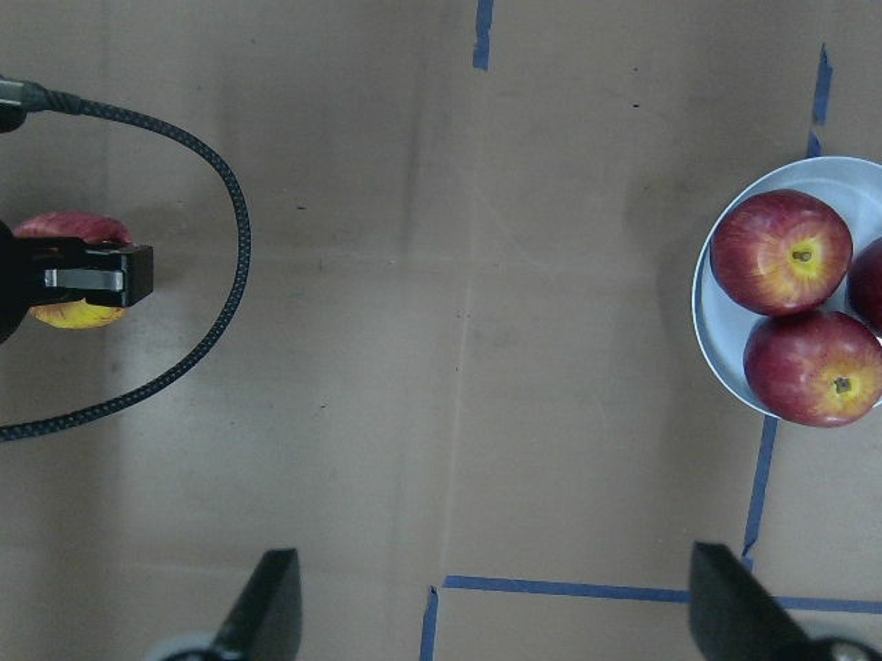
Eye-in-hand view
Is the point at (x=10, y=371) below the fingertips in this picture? no
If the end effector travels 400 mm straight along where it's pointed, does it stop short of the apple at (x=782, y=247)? no
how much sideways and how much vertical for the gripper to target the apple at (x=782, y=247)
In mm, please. right: 190, up: 82
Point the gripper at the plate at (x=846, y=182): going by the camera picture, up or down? up
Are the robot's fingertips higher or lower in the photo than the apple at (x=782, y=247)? lower
